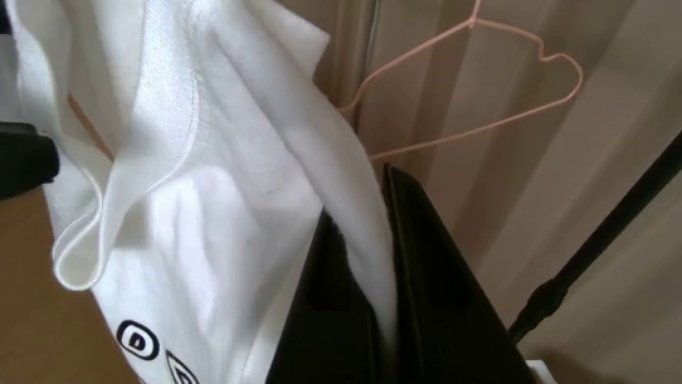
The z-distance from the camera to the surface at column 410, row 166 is 97.2 cm.
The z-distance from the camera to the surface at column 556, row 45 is 65.1 cm.
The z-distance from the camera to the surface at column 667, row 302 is 81.6 cm.
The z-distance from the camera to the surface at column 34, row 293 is 109.0 cm.
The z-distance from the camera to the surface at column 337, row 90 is 92.8 cm.
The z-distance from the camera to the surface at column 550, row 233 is 89.0 cm.
